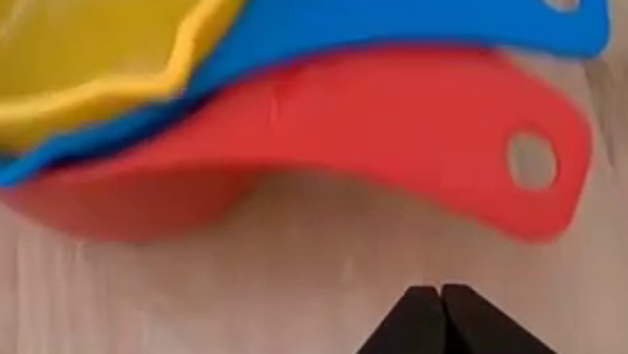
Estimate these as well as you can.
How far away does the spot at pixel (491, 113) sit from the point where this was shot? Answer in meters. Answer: That's 0.123 m.
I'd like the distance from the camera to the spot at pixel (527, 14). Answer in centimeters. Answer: 12.7 cm, roughly.
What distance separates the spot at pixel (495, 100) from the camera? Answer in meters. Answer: 0.124 m.
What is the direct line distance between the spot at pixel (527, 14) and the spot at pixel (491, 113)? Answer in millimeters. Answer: Approximately 20 mm.
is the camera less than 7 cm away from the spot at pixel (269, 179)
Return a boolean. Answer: false
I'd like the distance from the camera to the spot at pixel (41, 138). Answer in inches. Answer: Estimated at 4.6 in.
